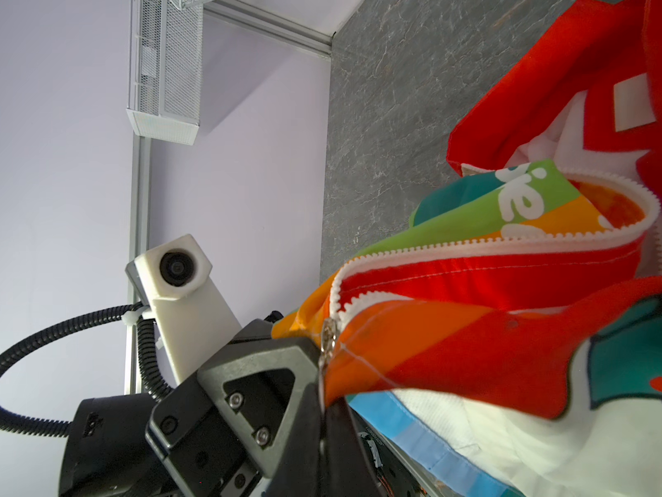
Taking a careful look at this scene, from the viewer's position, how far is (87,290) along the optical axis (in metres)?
0.52

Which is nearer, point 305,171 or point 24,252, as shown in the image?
point 24,252

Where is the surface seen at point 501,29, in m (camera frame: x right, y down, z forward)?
(0.178, -0.215, 0.290)

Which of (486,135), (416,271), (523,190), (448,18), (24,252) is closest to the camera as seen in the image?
(416,271)

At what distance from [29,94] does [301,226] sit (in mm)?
550

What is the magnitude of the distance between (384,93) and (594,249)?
415mm

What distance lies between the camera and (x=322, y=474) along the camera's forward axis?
0.207ft

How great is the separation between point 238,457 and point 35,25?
727mm

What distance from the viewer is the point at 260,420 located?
0.14 meters

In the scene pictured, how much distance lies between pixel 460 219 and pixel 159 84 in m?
0.48

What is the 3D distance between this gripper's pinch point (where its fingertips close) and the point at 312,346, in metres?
0.02

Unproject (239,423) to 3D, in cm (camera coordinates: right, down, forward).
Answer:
(-4.6, 8.2, 14.2)

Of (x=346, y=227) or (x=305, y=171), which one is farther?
(x=305, y=171)

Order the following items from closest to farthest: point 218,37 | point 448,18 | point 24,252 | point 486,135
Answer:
point 486,135 → point 448,18 → point 24,252 → point 218,37

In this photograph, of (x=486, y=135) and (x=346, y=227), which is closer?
(x=486, y=135)

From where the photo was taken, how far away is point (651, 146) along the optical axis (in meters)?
0.17

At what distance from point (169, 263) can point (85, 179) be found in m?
0.52

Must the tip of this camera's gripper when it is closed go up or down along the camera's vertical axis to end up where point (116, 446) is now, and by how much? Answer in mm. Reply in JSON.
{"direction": "down", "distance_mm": 63}

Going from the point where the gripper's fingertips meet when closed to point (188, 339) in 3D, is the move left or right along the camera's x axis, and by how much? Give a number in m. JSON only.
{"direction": "left", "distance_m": 0.079}

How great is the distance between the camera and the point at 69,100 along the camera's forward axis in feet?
1.58

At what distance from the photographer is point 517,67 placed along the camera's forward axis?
20.9 centimetres

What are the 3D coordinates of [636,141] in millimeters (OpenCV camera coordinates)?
(191, -63, 178)

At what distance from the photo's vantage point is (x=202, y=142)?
59.0 cm

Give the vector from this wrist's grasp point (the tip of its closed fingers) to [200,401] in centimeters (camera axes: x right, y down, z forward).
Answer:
(-6.3, 2.6, 4.7)

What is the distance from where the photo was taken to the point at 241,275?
64.8 centimetres

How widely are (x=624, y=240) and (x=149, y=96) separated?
0.54m

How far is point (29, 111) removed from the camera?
46.0 cm
